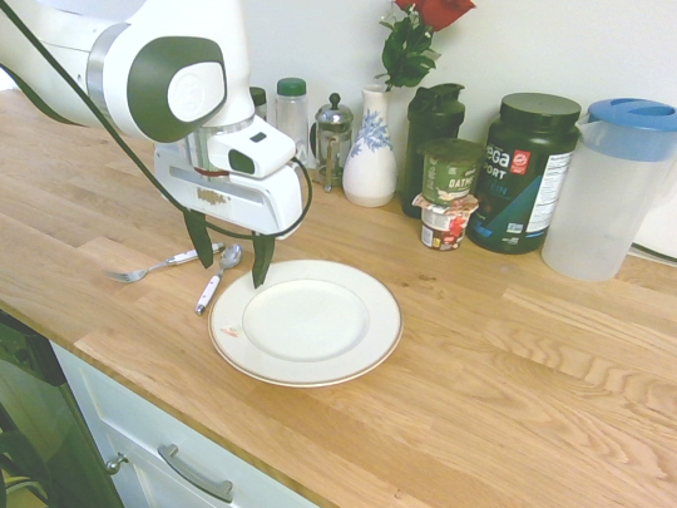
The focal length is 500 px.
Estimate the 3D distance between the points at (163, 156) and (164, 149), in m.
0.009
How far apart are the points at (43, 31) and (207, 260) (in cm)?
32.1
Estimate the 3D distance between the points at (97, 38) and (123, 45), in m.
0.032
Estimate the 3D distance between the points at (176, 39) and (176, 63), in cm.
2.2
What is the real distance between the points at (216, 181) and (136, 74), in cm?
18.9
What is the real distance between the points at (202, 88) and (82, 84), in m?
0.099
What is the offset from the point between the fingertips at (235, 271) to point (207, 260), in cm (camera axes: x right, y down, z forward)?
-3.8, -1.6, 0.4
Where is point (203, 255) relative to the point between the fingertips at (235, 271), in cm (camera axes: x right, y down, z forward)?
-4.2, -2.2, -0.1
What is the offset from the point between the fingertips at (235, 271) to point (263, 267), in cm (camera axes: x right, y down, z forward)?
4.2, -0.2, -4.3
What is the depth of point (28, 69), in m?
0.423
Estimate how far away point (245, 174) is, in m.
0.524
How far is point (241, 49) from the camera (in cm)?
47.4
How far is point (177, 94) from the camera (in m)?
0.406
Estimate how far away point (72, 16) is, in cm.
43.3
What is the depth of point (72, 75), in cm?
41.7
